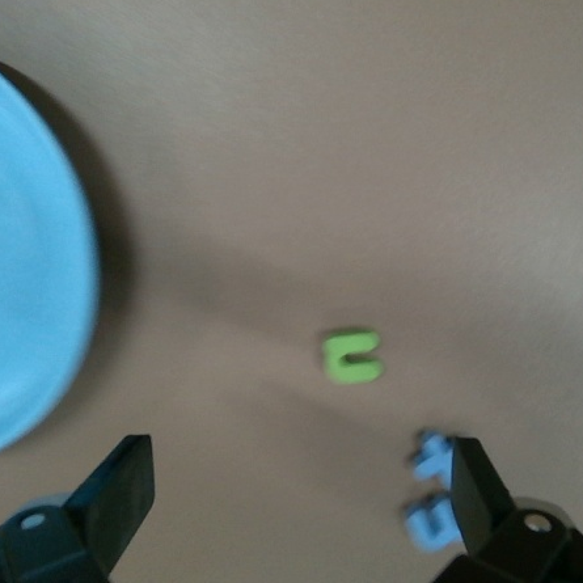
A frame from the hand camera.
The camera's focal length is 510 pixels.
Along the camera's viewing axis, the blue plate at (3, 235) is 22 cm out.
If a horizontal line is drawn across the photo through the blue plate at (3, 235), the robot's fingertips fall below it.
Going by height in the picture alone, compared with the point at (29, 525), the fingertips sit higher.
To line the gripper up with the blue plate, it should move 14 cm left and 7 cm up.
